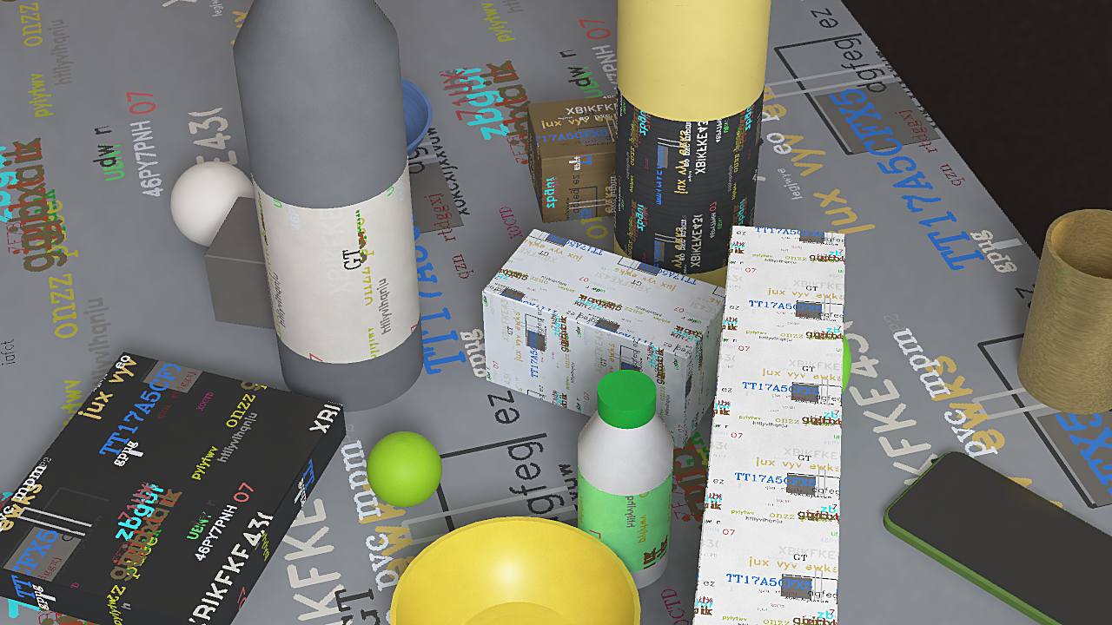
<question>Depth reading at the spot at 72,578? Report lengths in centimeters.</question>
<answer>94.4</answer>
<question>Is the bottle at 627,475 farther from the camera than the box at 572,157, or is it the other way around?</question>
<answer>box</answer>
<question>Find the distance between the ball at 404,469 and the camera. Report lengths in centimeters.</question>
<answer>98.6</answer>
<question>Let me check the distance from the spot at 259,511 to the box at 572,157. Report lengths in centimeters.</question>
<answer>33.8</answer>
